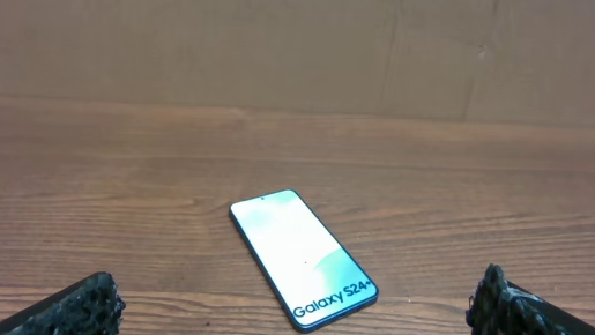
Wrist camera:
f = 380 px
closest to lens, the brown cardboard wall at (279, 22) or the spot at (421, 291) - the spot at (421, 291)
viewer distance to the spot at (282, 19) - 54cm
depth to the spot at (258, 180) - 44cm
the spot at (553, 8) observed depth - 54cm
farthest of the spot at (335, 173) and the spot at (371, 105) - the spot at (371, 105)
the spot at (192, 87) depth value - 59cm
